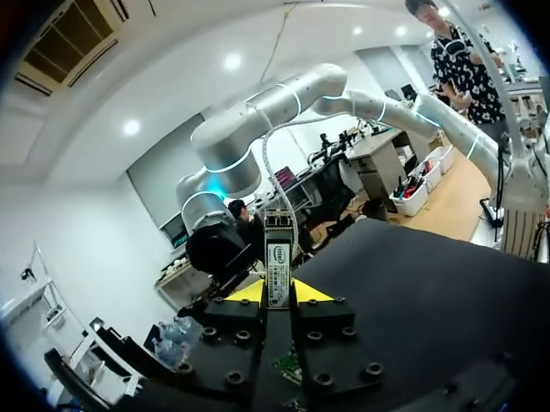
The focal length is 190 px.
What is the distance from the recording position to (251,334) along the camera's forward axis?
0.070 meters

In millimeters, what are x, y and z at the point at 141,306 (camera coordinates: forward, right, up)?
(1710, -1661, -1238)

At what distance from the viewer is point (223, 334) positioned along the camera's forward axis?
0.068 m

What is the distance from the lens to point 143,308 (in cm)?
172.1

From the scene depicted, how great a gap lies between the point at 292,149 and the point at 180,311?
306.0 centimetres

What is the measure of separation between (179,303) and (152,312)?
0.652 meters

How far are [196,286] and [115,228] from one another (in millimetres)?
1735

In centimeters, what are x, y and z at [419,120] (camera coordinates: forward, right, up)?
(46.8, 48.8, 29.4)

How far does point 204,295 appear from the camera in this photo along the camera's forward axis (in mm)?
2837

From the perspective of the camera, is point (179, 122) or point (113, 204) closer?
point (113, 204)

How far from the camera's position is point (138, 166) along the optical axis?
2.753 metres

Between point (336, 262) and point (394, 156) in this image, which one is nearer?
point (336, 262)

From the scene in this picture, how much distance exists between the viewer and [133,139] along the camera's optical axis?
1.999 m

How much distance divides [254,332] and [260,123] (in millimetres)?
350

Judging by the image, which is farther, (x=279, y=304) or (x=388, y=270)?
(x=388, y=270)

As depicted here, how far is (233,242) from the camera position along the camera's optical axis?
0.277 meters

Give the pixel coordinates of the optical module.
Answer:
(278, 251)

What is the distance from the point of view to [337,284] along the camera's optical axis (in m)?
0.485
